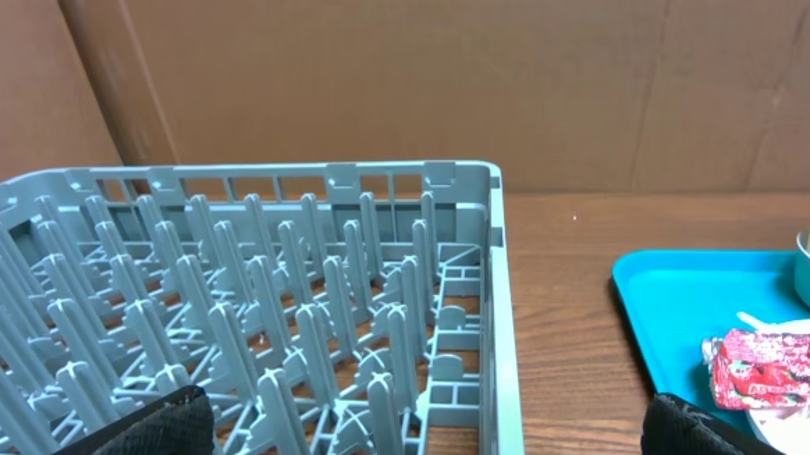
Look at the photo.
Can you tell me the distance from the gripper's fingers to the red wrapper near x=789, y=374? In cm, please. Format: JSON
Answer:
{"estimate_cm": 27.6}
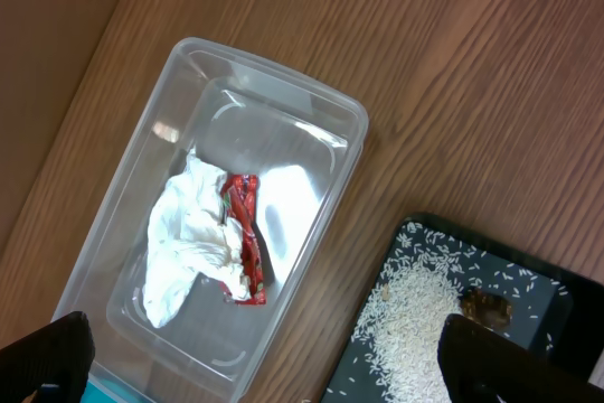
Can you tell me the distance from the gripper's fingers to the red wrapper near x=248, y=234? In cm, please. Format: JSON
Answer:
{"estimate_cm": 27.9}
